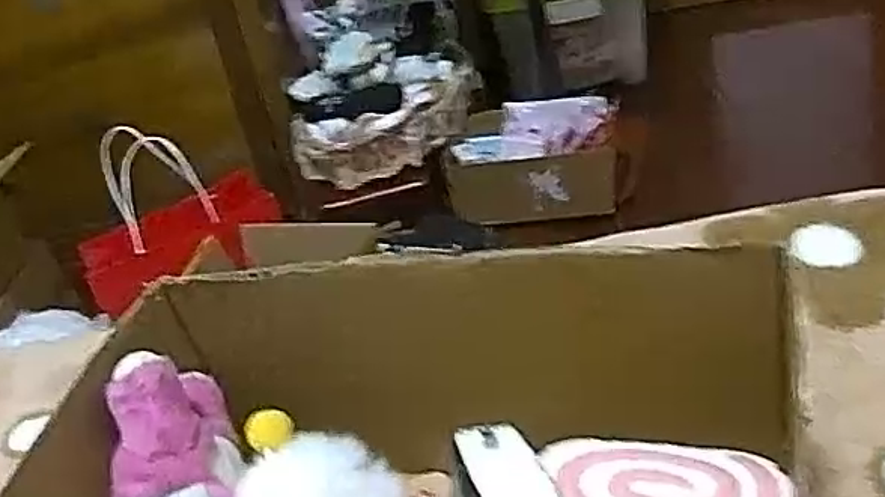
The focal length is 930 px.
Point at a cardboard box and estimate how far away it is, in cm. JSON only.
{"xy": [554, 185], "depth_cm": 131.1}
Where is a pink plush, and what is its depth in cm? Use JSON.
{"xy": [170, 416], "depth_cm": 29.8}
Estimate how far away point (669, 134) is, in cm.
157.4
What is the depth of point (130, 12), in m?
1.35
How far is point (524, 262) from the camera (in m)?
0.31
